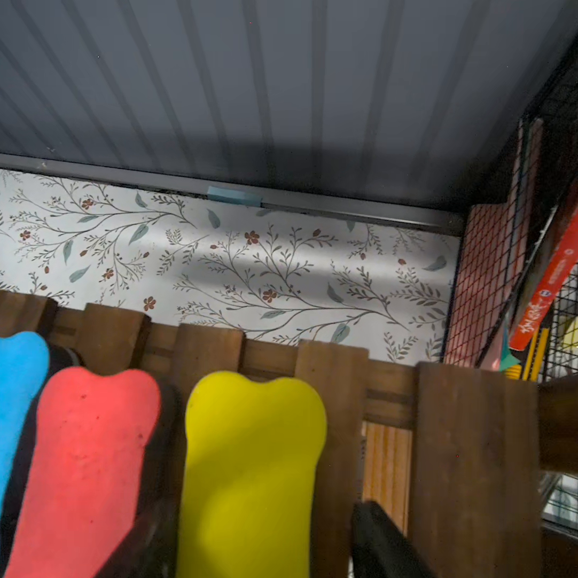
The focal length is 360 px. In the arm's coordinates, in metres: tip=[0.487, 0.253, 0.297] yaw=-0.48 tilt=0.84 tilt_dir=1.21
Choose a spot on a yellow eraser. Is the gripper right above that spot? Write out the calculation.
Yellow eraser: pixel (248, 471)
Going straight down, the gripper lands at: (270, 519)
Gap right in the picture: about -0.005 m
Gap up in the picture: about 0.011 m
Picture right, in the arm's axes = (cos(yaw), sin(yaw)) = (cos(-0.48), sin(-0.48)) = (0.887, -0.462)
Picture up, in the arm's axes = (-sin(yaw), cos(yaw)) = (0.462, 0.887)
Move = gap right * picture right + gap up * picture up = -0.005 * (0.887, -0.462) + 0.011 * (0.462, 0.887) = (0.001, 0.012) m
New position = tip + move = (0.487, 0.253) + (0.001, 0.012) = (0.488, 0.265) m
Length of the move = sqrt(0.001^2 + 0.012^2) = 0.012 m
Lined up (within 0.02 m)? 0.012 < 0.02, so yes
